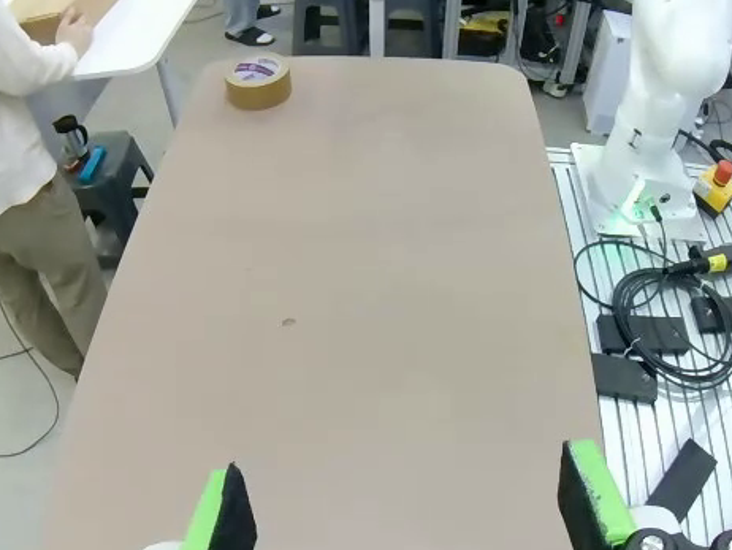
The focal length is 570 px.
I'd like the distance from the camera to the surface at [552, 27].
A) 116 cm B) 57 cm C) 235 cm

C

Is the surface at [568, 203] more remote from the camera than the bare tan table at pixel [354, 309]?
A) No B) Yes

B

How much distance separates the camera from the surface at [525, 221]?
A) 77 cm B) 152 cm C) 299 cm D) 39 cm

A

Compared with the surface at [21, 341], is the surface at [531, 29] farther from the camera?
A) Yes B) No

A

